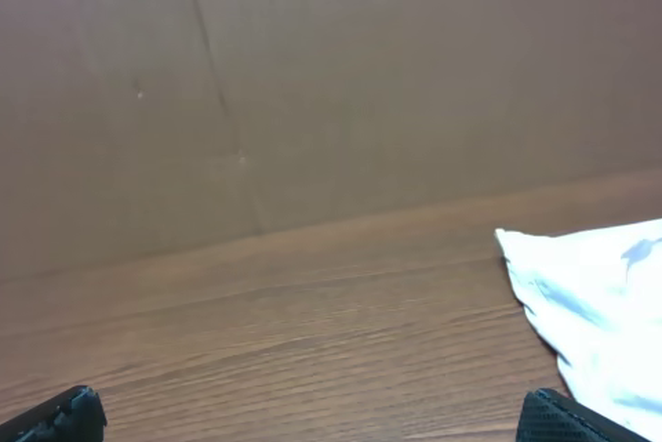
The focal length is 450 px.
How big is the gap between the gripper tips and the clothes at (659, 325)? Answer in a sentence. The clothes at (659, 325) is located 340 mm from the end effector's fingertips.
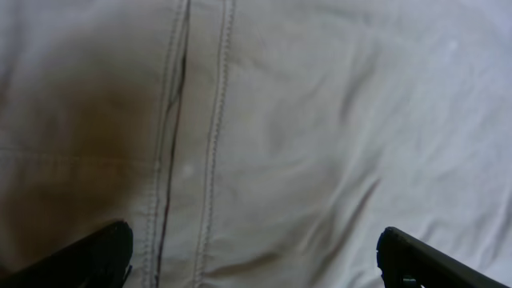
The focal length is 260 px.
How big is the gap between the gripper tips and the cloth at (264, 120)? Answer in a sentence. The cloth at (264, 120) is located 72 mm from the end effector's fingertips.
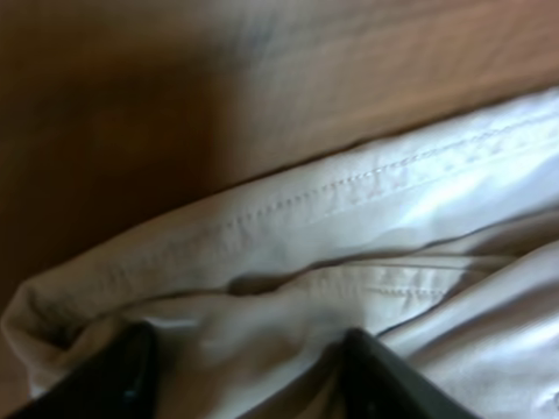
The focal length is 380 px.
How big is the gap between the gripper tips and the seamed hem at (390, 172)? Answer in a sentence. The seamed hem at (390, 172) is located 57 mm from the end effector's fingertips.
